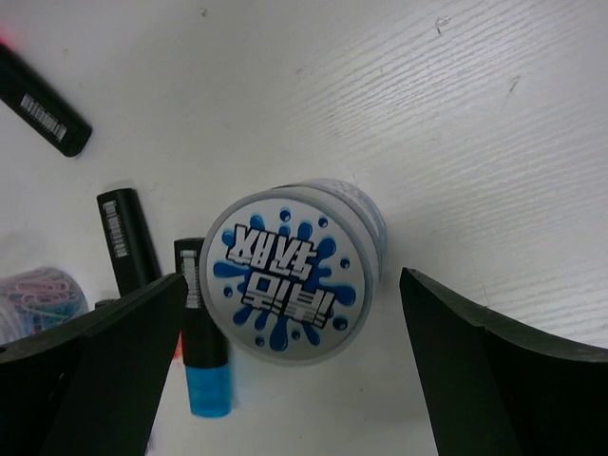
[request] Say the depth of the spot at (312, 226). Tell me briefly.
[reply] From where the picture was taken, the spot at (312, 226) is about 12.3 cm away.
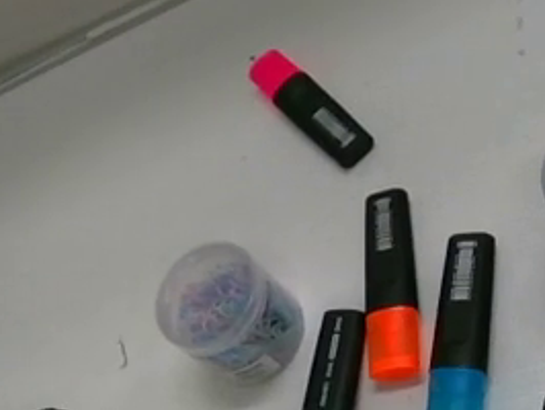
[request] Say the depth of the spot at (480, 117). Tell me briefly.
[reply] From where the picture was taken, the spot at (480, 117) is about 44.3 cm away.
